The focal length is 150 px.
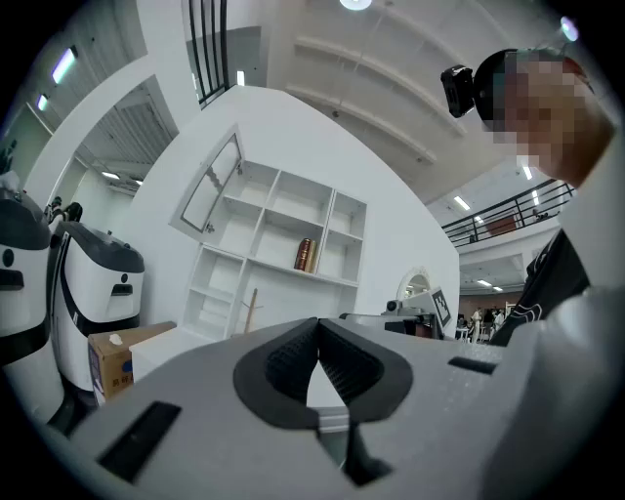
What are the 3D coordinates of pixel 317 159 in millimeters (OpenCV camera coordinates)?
(28, -867, 1331)

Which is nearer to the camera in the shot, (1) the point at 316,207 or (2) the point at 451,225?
(1) the point at 316,207

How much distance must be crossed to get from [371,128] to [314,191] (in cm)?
434.7

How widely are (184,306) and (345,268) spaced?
3.508 feet

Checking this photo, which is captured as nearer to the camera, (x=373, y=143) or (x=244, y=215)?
(x=244, y=215)

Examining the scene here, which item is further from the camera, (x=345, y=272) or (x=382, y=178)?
(x=382, y=178)

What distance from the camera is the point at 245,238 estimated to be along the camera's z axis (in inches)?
39.45

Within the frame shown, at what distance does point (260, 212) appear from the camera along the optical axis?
912 mm

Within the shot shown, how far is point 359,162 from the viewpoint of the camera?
1478mm

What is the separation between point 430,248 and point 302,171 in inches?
64.83

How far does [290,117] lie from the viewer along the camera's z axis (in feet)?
4.634

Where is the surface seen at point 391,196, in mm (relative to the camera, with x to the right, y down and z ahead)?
(838, -556, 1473)

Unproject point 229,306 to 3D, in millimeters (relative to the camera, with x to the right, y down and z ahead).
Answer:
(-580, 399, 871)

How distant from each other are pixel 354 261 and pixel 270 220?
0.653m

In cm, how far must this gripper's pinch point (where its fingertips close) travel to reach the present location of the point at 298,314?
98.1

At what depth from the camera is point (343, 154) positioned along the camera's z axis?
1.443 m

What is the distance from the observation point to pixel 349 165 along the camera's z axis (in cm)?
142.0

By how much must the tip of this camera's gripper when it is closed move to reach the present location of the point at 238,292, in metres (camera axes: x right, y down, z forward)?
(-0.438, 0.204, 0.647)

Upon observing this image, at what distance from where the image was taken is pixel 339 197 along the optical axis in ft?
3.463

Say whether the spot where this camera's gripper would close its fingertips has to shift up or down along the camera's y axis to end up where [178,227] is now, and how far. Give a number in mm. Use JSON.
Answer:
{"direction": "up", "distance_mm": 138}

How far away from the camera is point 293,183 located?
103.0 centimetres

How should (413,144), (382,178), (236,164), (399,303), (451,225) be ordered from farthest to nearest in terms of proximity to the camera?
(451,225) > (413,144) > (382,178) > (236,164) > (399,303)

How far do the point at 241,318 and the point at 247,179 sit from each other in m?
1.046

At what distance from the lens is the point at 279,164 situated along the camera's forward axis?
3.985 feet

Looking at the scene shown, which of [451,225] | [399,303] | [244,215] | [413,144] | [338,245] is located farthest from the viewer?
[451,225]

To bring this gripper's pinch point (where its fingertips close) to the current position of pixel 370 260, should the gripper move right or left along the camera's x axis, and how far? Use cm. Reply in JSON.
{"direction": "right", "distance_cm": 47.0}

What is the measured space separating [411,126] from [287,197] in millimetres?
4855
